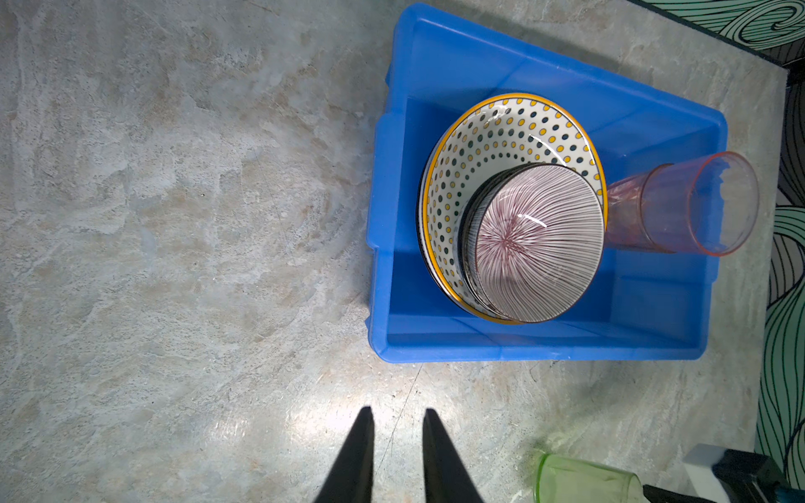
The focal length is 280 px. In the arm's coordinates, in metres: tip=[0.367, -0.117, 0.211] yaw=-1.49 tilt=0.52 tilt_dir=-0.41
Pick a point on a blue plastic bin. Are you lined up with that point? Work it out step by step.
Blue plastic bin: pixel (641, 313)
Going straight down, the gripper lands at: (341, 310)
Error right in the image ≈ 0.360 m
Error up in the image ≈ -0.014 m
Image right, in the arm's axes = (cos(yaw), sin(yaw)) = (cos(-1.49), sin(-1.49)) = (0.081, -0.997)
Image up, in the arm's axes = (-sin(yaw), cos(yaw)) = (0.997, 0.081)
Move = error right · image right + error up · image up = 0.360 · (0.081, -0.997) + (-0.014) · (0.997, 0.081) = (0.015, -0.360) m
New position = tip + move = (0.367, -0.117) + (0.015, -0.360) = (0.382, -0.477) m
Length of the move = √(0.015² + (-0.360)²) = 0.360 m
Lined up (within 0.02 m)? 0.360 ≥ 0.02, so no
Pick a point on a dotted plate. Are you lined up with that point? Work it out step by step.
Dotted plate: pixel (515, 130)
Going straight down, the gripper lands at: (341, 310)
Error right in the image ≈ 0.170 m
Error up in the image ≈ 0.171 m
Image right, in the arm's axes = (cos(yaw), sin(yaw)) = (cos(-1.49), sin(-1.49)) = (0.081, -0.997)
Image up, in the arm's axes = (-sin(yaw), cos(yaw)) = (0.997, 0.081)
Move = error right · image right + error up · image up = 0.170 · (0.081, -0.997) + 0.171 · (0.997, 0.081) = (0.184, -0.156) m
New position = tip + move = (0.367, -0.117) + (0.184, -0.156) = (0.551, -0.273) m
Length of the move = √(0.184² + (-0.156)²) = 0.241 m
Lined up (within 0.02 m)? 0.241 ≥ 0.02, so no
